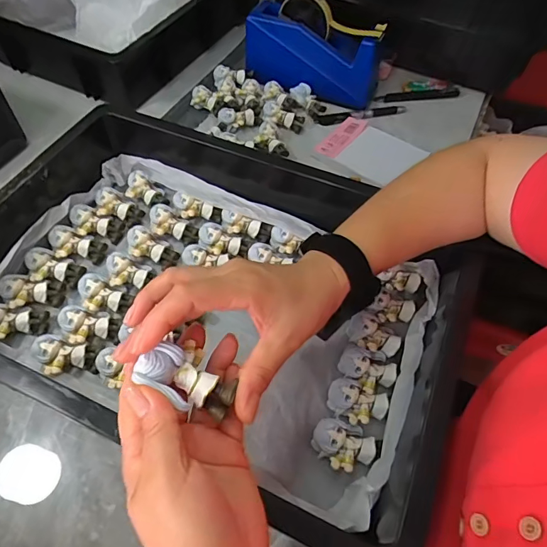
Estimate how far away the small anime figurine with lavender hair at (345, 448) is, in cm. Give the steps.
Opposite edges: (312, 432), (372, 462)
Actual size across the line of sight ≈ 5.6 cm
Size in pixels = √((372 - 312)² + (462 - 432)²) = 67 px
Focal length ≈ 420 px
Distance from the camera = focal length · actual size / size in pixels = 420 · 5.6 / 67 = 35.1 cm
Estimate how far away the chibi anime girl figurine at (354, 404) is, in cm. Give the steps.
Opposite edges: (326, 401), (388, 401)
Actual size across the line of sight ≈ 5.5 cm
Size in pixels = 388 - 326 = 62 px
Distance from the camera = focal length · actual size / size in pixels = 420 · 5.5 / 62 = 37.3 cm
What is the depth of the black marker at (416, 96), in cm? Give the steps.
Opposite edges: (373, 99), (460, 92)
Actual size across the line of sight ≈ 12.7 cm
Size in pixels = √((460 - 373)² + (99 - 92)²) = 87 px
Distance from the camera = focal length · actual size / size in pixels = 420 · 12.7 / 87 = 61.3 cm
